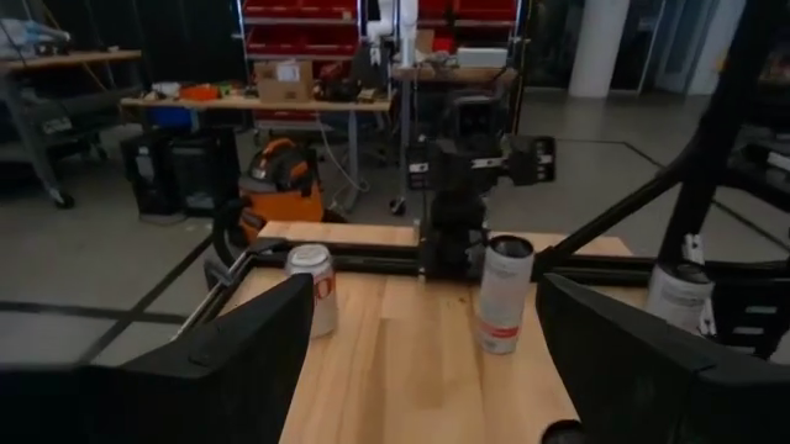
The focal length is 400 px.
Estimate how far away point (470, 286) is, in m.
0.683
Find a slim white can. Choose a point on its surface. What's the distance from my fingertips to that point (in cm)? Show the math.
Where the fingertips would meet: pixel (434, 296), depth ≈ 11.0 cm
Slim white can: pixel (309, 257), depth ≈ 53.0 cm
Forward = object depth - fingertip depth = 53.0 - 11.0 = 42.0 cm
Right of the fingertips ≈ -12.7 cm
Down from the fingertips ≈ 2.2 cm
Total distance = √(forward² + right² + down²) = √(42.0² + (-12.7)² + 2.2²) = 43.9 cm
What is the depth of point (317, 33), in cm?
390.6
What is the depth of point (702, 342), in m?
0.069
